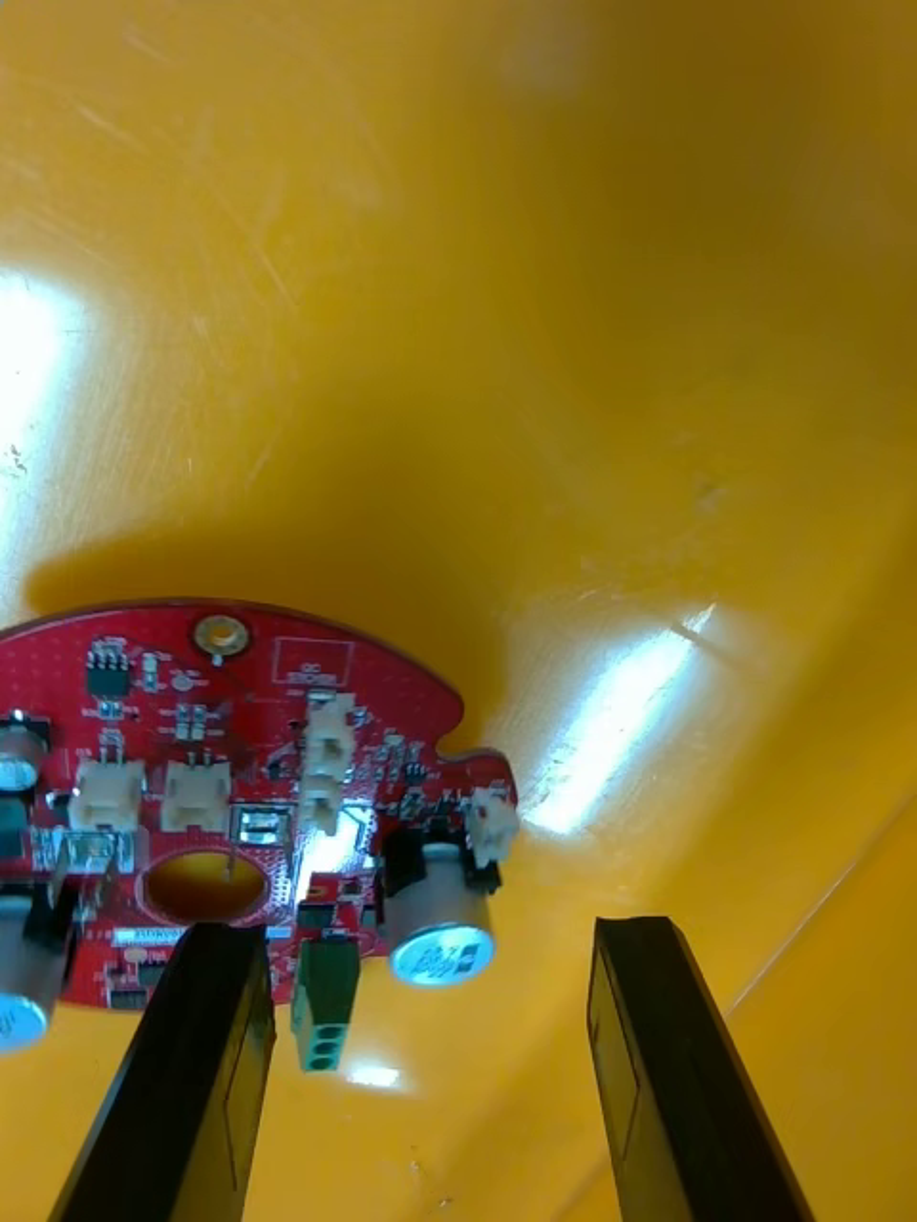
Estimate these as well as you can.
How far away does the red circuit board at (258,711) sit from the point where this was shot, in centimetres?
approximately 9.9 centimetres

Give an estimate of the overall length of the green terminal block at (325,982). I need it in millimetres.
approximately 22 millimetres

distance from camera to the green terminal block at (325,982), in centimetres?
approximately 12.3 centimetres

